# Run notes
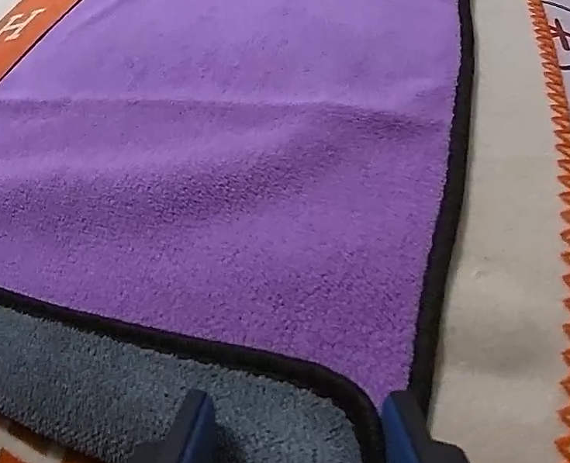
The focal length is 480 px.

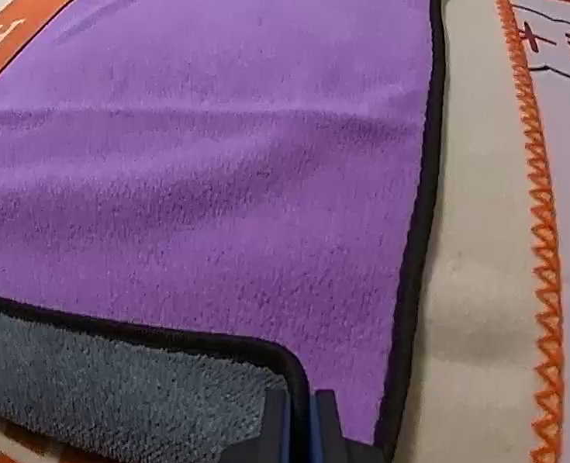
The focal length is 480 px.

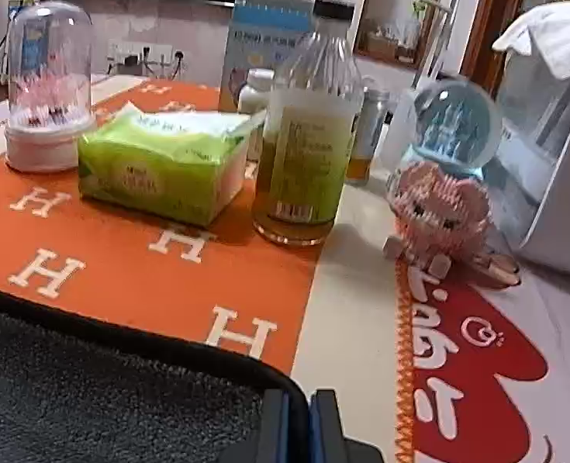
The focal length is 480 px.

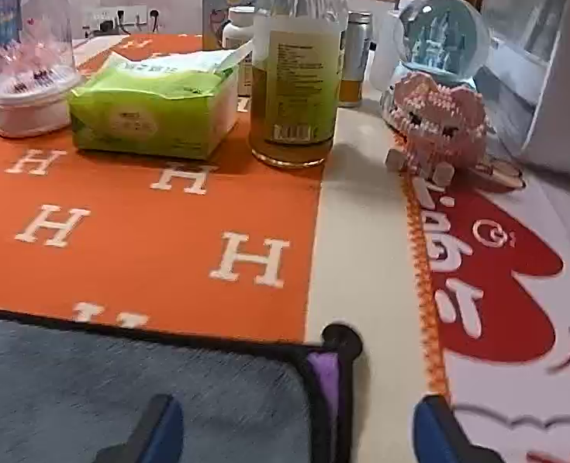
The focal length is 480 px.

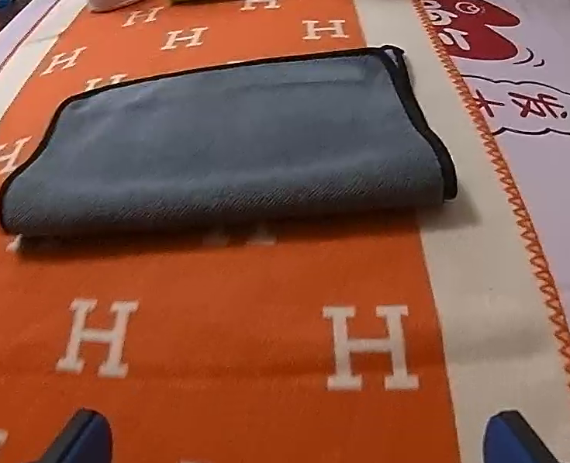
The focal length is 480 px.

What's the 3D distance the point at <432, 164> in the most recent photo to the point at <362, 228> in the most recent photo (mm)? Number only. 57
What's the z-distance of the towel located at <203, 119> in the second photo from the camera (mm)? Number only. 221
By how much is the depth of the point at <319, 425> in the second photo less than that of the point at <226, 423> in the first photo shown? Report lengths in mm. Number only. 30
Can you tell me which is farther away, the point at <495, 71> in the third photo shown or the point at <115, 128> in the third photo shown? point at <495, 71> in the third photo shown
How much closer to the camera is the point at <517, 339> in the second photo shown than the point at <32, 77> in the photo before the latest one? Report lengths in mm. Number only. 284
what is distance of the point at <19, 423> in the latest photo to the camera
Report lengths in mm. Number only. 215
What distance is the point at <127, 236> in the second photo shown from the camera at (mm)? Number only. 183
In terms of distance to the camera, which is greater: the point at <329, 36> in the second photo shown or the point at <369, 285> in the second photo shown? point at <329, 36> in the second photo shown
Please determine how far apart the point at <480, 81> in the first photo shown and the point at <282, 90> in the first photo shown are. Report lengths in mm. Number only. 98
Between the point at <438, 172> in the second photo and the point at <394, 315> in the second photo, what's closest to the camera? point at <394, 315> in the second photo
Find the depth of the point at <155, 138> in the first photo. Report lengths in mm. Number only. 209
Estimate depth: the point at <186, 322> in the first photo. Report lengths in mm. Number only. 154
